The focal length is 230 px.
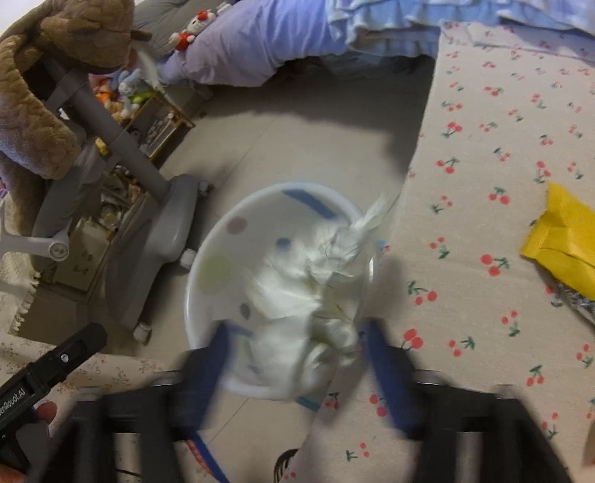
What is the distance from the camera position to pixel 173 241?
78.1 centimetres

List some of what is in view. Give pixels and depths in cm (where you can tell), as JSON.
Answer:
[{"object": "crumpled white tissue", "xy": [309, 294]}, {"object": "cherry-print tablecloth", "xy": [483, 148], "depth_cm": 16.0}, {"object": "yellow wrapper", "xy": [569, 241]}, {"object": "bin", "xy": [212, 267], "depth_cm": 29.3}]

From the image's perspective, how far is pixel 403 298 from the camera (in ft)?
0.505

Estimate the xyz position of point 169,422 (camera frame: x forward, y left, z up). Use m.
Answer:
(0.054, 0.035, -0.048)

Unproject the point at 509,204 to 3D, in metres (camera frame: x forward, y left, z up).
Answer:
(0.136, -0.146, 0.030)

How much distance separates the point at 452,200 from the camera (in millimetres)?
162

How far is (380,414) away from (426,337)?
0.054m

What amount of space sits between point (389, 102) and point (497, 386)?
2.756ft

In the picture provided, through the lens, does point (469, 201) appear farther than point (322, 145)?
No

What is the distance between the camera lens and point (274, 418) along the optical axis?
480 millimetres

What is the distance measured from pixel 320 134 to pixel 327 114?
0.107m

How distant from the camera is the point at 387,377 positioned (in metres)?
0.075

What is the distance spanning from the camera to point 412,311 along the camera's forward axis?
0.147m

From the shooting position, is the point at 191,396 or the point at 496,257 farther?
the point at 496,257

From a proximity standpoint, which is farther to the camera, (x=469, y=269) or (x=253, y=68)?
(x=253, y=68)

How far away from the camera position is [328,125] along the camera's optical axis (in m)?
0.805

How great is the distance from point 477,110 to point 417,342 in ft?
0.687

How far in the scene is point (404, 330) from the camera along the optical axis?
145 millimetres
